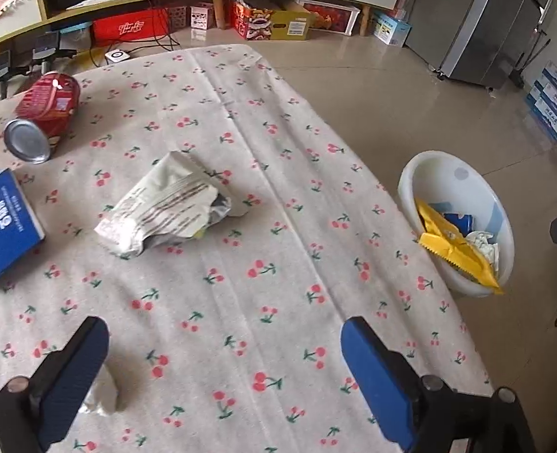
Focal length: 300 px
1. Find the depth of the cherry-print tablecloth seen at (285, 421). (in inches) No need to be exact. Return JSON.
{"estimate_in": 6}
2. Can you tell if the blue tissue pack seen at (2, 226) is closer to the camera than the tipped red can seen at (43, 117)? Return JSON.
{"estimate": true}
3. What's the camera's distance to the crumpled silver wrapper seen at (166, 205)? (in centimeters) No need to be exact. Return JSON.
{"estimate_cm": 19}
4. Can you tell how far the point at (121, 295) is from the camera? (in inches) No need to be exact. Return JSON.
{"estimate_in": 7}
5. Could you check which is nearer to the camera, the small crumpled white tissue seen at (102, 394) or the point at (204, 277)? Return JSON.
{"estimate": "small crumpled white tissue seen at (102, 394)"}
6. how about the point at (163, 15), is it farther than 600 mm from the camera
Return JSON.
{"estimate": true}
